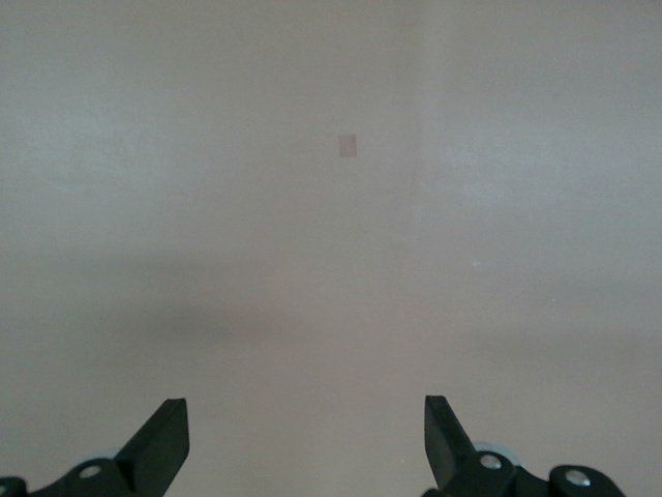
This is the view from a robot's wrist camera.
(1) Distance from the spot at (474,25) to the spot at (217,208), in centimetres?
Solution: Around 42.4 cm, point to point.
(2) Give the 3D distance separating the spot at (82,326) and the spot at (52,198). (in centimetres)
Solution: My estimate is 18.5 cm.
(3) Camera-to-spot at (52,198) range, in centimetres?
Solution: Depth: 55.0 cm.
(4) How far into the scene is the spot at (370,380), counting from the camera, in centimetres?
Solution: Around 59.0 cm.
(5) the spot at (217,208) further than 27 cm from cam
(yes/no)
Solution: yes
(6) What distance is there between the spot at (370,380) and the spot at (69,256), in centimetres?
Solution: Best guess: 46.5 cm.
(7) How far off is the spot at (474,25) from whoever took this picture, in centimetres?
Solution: 52.9 cm from the camera.
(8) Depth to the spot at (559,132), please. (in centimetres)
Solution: Looks like 54.7 cm.
